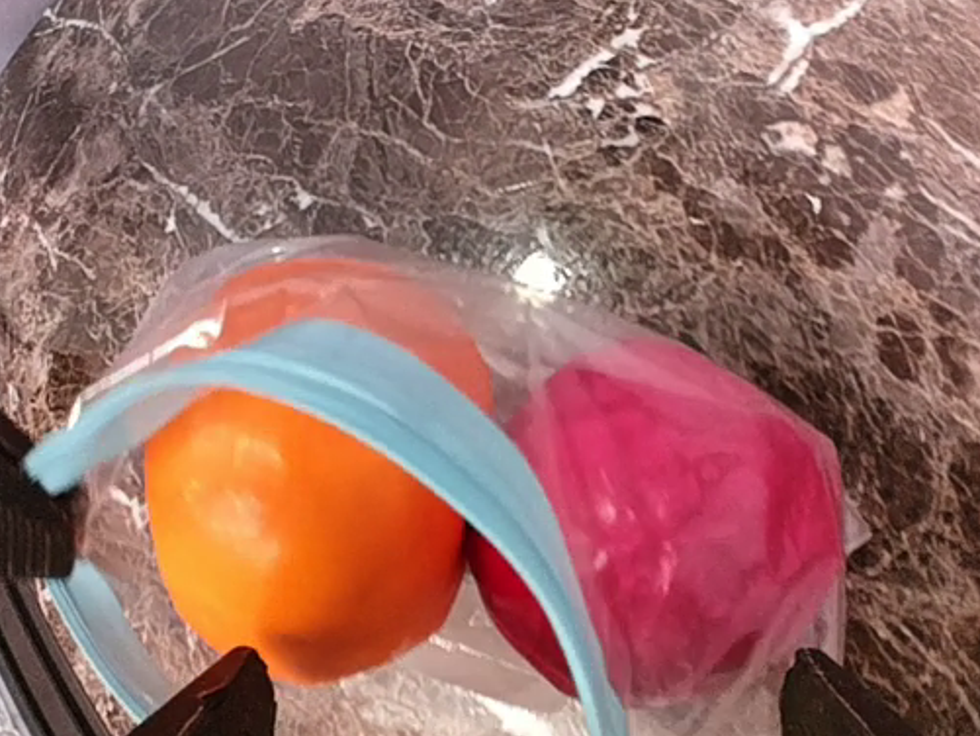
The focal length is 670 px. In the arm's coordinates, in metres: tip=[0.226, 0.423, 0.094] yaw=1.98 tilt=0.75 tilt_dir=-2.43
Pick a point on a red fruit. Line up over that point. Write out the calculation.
Red fruit: at (693, 490)
Where the gripper would land: (610, 623)
Gap right in the image: about 0.026 m
Gap up in the image: about 0.031 m
Image right, in the arm's axes = (cos(yaw), sin(yaw)) = (cos(1.98), sin(1.98)) = (-0.398, 0.917)
Image up, in the arm's axes = (-sin(yaw), cos(yaw)) = (-0.917, -0.398)
Move = gap right * image right + gap up * image up = 0.026 * (-0.398, 0.917) + 0.031 * (-0.917, -0.398) = (-0.039, 0.012) m
Goal = tip + move = (0.226, 0.423) + (-0.039, 0.012) = (0.187, 0.435) m
Length of the move = sqrt((-0.039)^2 + 0.012^2) = 0.041 m
Lined up before the move (within 0.02 m)? 0.041 >= 0.02, so no
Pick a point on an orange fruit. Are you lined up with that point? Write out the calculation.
Orange fruit: at (306, 552)
Where the gripper would land: (610, 623)
Gap right in the image: about -0.028 m
Gap up in the image: about 0.022 m
Image right, in the arm's axes = (cos(yaw), sin(yaw)) = (cos(1.98), sin(1.98)) = (-0.398, 0.917)
Image up, in the arm's axes = (-sin(yaw), cos(yaw)) = (-0.917, -0.398)
Move = gap right * image right + gap up * image up = -0.028 * (-0.398, 0.917) + 0.022 * (-0.917, -0.398) = (-0.009, -0.034) m
Goal = tip + move = (0.226, 0.423) + (-0.009, -0.034) = (0.217, 0.389) m
Length of the move = sqrt((-0.009)^2 + (-0.034)^2) = 0.035 m
Lined up (within 0.02 m)? 0.035 >= 0.02, so no
